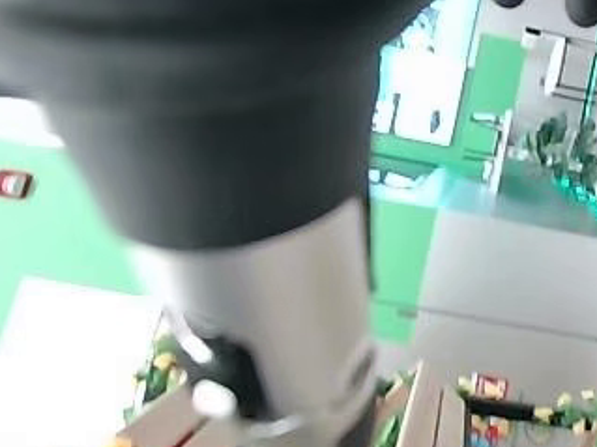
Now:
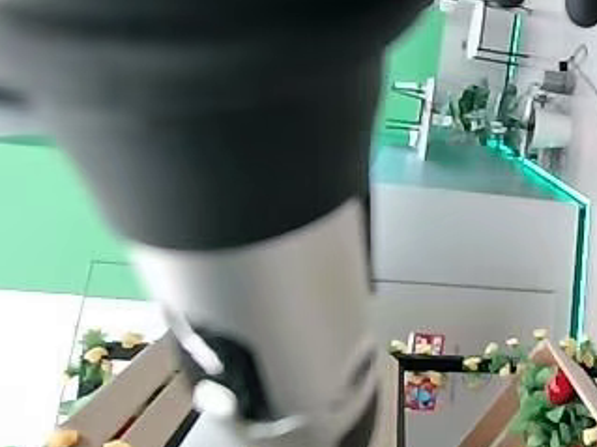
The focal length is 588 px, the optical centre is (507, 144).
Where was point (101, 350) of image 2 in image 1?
[170, 357]
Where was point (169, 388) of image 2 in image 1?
hidden
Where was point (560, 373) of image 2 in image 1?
out of view
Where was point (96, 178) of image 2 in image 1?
on the gripper
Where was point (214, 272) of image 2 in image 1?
on the gripper
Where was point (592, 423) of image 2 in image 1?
out of view
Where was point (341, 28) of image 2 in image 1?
on the gripper
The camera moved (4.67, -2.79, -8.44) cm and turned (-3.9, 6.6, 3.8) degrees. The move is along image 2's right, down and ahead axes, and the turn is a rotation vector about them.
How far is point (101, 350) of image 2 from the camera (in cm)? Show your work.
Match in image 1: (170, 357)
Lens distortion: small
With the camera's turn undone = (170, 357) rotated by (3.9, -6.6, -3.8) degrees = (98, 352)
Parallax in x = 98 − 101 = -3 px, too small to triangulate
Depth ≈ 110.5 cm
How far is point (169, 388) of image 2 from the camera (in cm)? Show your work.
Match in image 1: hidden, so can't triangulate
Depth ≈ 92.5 cm
